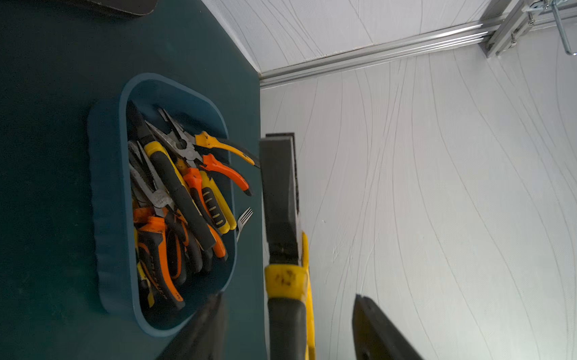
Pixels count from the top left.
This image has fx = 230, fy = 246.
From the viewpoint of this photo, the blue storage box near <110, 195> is 7.9 inches away.
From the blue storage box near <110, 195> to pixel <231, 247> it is 6.8 inches.
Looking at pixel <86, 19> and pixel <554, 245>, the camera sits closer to pixel <86, 19>.
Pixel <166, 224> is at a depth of 9.9 inches.
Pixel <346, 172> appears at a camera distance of 22.9 inches.
